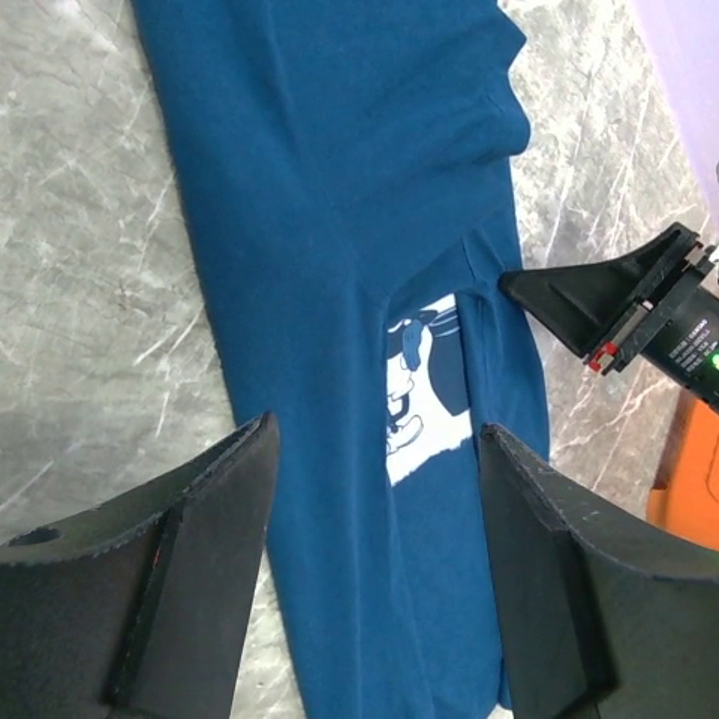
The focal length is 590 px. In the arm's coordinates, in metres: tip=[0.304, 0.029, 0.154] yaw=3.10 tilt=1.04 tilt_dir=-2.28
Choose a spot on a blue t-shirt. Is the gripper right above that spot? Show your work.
Blue t-shirt: at (345, 134)
Going straight down, the gripper lands at: (142, 371)
Offset right in the picture ≈ 0.096 m
Offset up in the picture ≈ 0.111 m
Picture right, in the arm's axes = (cos(yaw), sin(yaw)) = (cos(3.10), sin(3.10)) = (-0.999, 0.042)
Picture up, in the arm's axes = (-sin(yaw), cos(yaw)) = (-0.042, -0.999)
Move = offset right × picture right + offset up × picture up = 0.096 × (-0.999, 0.042) + 0.111 × (-0.042, -0.999) = (-0.101, -0.107) m
New position = tip + move = (0.304, 0.029) + (-0.101, -0.107) = (0.203, -0.078) m
Distance to move = √((-0.101)² + (-0.107)²) = 0.147 m
Lined up (within 0.02 m)? 0.147 ≥ 0.02, so no
